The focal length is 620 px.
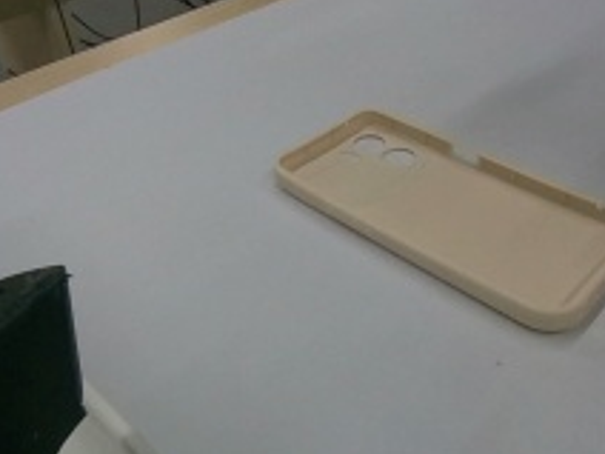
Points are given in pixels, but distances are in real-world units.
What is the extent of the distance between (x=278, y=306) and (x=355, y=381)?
0.050 metres

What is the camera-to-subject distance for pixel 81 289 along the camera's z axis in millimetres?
277

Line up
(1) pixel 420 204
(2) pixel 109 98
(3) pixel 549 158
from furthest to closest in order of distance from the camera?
(2) pixel 109 98 → (3) pixel 549 158 → (1) pixel 420 204

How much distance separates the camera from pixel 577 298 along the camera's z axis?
245 millimetres

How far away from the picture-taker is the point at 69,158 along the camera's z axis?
369mm

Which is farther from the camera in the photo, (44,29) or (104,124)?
(44,29)

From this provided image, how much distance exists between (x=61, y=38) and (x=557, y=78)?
5.309ft

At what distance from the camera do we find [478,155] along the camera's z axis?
327 mm

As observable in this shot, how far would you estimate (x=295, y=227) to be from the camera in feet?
0.989

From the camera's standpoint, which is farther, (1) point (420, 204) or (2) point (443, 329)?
(1) point (420, 204)

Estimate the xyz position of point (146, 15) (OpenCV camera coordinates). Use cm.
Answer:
(-46.4, -63.4, 189.2)

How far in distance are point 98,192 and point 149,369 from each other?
13.4 cm

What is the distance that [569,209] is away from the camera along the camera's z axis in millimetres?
293

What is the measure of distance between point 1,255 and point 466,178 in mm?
234

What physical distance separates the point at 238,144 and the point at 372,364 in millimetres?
179

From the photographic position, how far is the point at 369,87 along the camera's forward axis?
41.0cm

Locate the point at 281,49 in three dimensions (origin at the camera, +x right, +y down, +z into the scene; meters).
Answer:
(-0.015, -0.133, 0.469)

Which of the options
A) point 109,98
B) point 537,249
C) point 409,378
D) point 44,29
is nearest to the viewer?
point 409,378

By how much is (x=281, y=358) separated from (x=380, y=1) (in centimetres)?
38.7

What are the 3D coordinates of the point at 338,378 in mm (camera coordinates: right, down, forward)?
(13, 56, 228)

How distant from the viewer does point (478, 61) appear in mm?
427

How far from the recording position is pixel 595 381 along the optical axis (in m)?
0.219

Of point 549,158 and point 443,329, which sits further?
point 549,158
